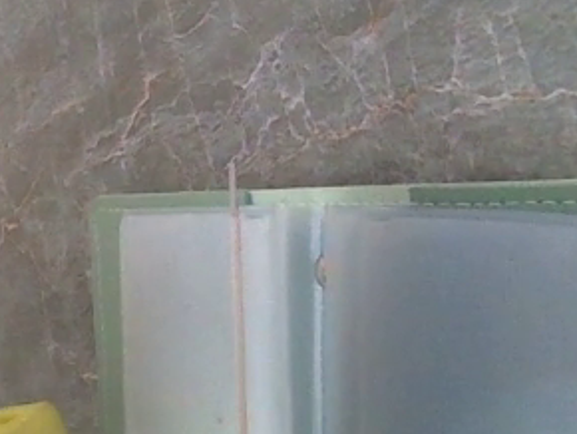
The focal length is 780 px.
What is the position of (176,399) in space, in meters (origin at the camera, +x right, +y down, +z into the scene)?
(-0.027, 0.043, 0.182)

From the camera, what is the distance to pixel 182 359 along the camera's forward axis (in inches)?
7.05

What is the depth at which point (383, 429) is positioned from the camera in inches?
5.27

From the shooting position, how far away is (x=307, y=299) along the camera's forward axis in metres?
0.150

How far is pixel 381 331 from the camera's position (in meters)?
0.134

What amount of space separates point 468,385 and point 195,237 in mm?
76

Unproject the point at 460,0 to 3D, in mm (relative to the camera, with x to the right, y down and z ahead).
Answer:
(28, -35, 129)

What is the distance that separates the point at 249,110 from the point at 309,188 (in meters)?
0.025

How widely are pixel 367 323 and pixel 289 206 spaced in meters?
0.032

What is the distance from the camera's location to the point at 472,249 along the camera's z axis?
120 mm

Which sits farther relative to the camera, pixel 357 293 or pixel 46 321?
pixel 46 321

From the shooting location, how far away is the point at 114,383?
218 millimetres

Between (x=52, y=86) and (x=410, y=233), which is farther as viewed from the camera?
(x=52, y=86)

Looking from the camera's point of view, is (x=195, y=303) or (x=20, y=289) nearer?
(x=195, y=303)

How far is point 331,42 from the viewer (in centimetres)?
15.2

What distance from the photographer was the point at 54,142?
0.795ft

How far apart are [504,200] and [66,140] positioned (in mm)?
153

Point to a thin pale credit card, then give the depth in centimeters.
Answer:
[239, 329], 15.8 centimeters
